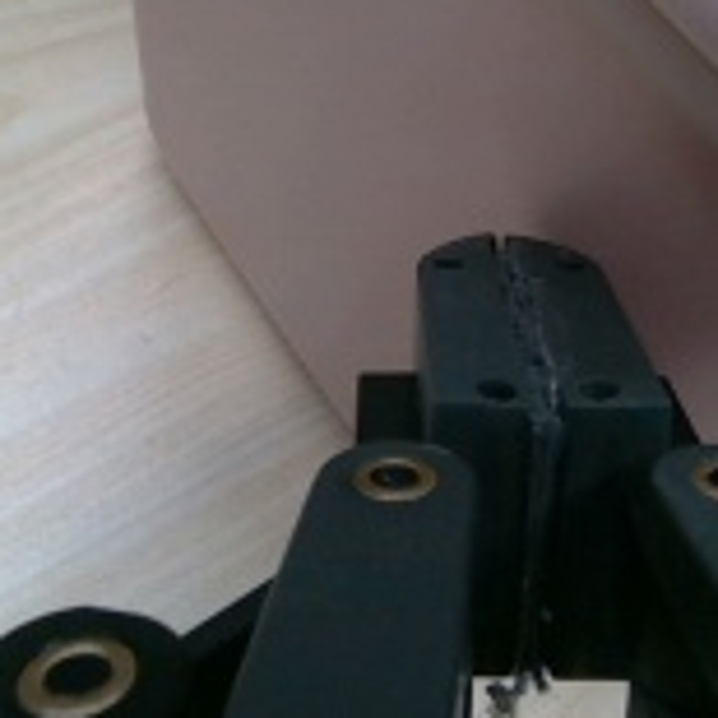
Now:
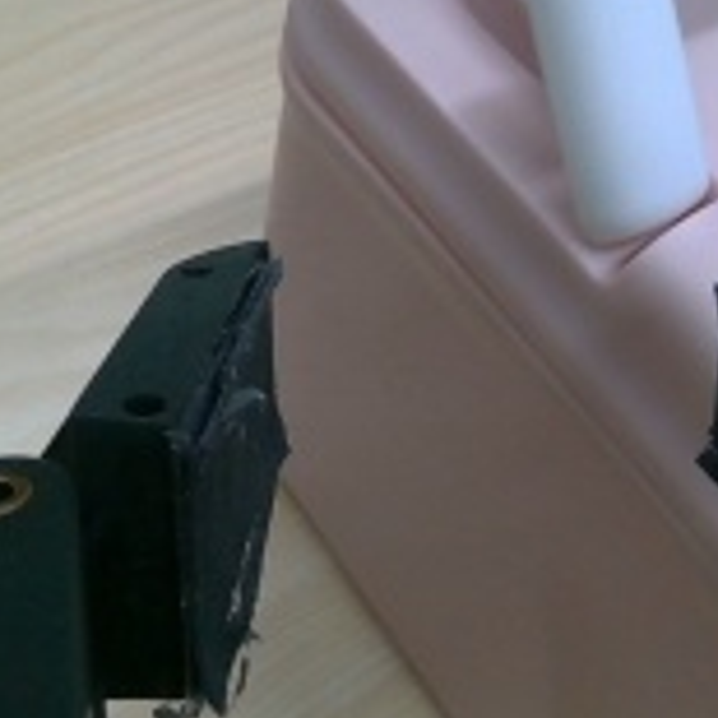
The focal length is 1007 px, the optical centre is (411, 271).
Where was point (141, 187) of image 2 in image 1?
out of view
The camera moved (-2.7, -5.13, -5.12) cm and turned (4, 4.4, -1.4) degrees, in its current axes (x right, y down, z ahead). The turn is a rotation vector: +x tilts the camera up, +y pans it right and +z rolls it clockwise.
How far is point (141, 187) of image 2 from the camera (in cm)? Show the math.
In image 1: out of view, so can't triangulate
Depth ~ 31.0 cm
